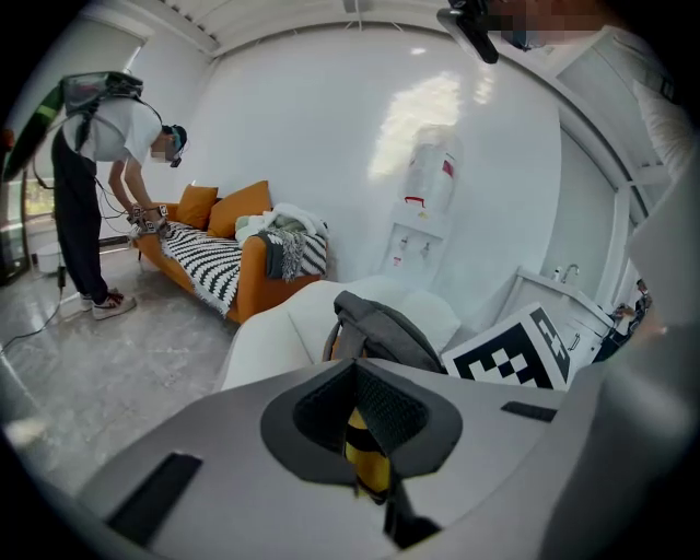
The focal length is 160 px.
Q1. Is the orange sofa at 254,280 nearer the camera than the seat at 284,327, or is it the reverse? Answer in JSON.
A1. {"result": "seat"}

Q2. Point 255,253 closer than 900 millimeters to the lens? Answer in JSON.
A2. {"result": true}

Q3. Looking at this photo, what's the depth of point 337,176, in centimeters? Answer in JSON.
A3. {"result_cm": 98.7}

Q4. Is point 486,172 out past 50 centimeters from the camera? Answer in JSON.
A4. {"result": true}

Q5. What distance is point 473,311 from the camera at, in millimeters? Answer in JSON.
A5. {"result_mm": 1037}

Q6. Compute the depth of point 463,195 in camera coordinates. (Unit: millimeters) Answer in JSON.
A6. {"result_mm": 874}

